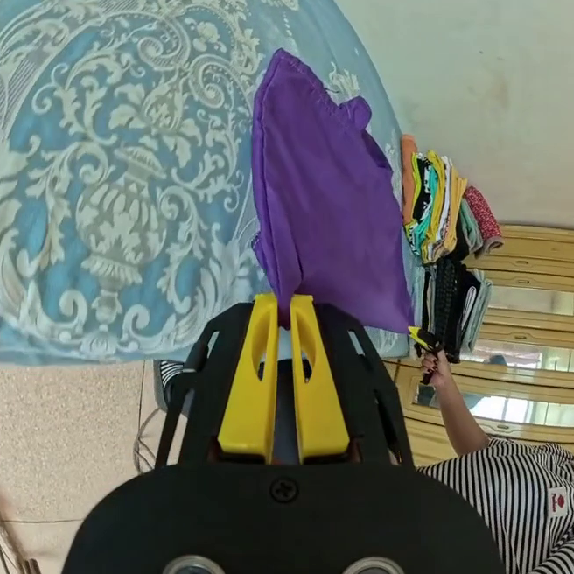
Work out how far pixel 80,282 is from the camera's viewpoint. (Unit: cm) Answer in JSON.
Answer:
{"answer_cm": 11}
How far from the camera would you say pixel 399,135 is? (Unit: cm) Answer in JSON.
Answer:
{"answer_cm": 81}
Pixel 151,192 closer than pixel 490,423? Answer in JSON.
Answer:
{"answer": true}
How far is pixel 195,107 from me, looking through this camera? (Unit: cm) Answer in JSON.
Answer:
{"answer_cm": 17}
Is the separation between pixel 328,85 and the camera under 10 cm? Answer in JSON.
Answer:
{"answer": false}
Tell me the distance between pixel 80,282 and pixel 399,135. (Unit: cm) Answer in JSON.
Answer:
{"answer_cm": 108}
